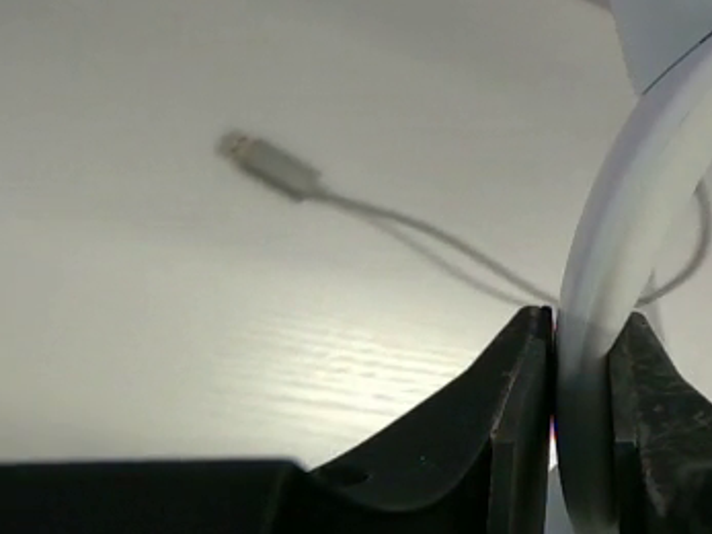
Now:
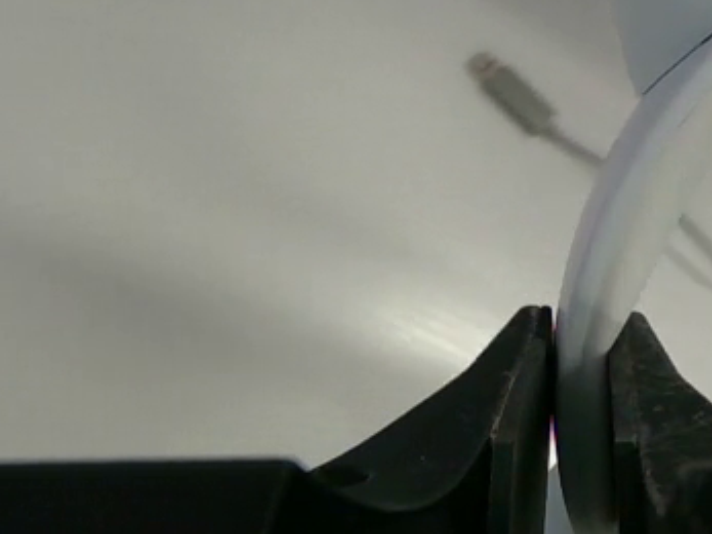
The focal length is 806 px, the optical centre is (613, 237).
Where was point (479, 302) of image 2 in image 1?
[269, 378]
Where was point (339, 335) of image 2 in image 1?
[126, 444]
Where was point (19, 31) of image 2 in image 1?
out of view
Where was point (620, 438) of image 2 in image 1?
on the gripper
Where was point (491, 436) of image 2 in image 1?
on the gripper
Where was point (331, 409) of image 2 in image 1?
hidden
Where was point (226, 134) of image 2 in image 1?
out of view
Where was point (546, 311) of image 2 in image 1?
on the gripper
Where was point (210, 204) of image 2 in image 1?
out of view
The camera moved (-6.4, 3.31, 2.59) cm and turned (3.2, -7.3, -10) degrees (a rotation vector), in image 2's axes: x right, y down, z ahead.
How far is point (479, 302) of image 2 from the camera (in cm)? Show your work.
Match in image 1: (269, 378)
Lens distortion: small
Without the rotation = (269, 378) rotated by (-3.2, 7.3, 10) degrees = (360, 366)
Shift in x = 360 − 479 = -119 px
Pixels from centre = 360 − 613 = -253 px
Depth = (focal length × move right − pixels from centre × move ahead) / shift = (806 × (-6.4) − (-253) × 2.59) / (-119) = (-5158.4 − (-655.27)) / (-119) = -4503.13 / (-119) = 37.8 cm
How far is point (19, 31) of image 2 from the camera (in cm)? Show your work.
Match in image 1: out of view, so can't triangulate
Depth ≈ 30.8 cm
